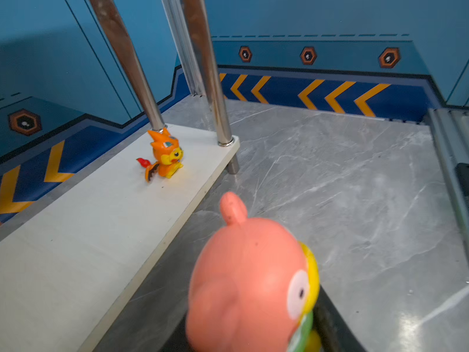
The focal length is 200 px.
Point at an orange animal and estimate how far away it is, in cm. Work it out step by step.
Pixel: (167, 152)
Opposite edges: (149, 130), (169, 177)
Size in pixels = √((169 − 149)² + (177 − 130)²) = 51 px
True size ≈ 6.8 cm
Depth = focal length × true size ÷ size in pixels = 200 × 6.8 ÷ 51 = 26.7 cm
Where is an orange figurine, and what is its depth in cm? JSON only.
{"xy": [253, 291], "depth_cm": 5.2}
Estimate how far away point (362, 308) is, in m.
0.22
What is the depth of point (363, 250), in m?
0.27
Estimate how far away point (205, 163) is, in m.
0.32
